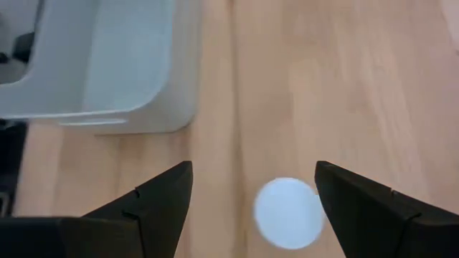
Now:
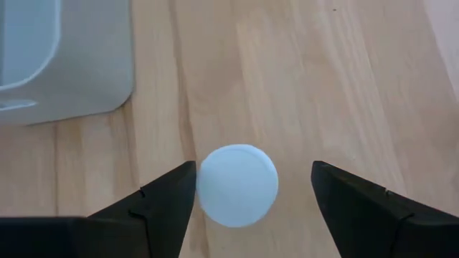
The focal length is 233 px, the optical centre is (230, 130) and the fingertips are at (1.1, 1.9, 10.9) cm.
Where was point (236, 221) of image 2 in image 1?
[289, 241]
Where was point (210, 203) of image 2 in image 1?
[267, 227]
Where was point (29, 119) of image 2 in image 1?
[106, 131]
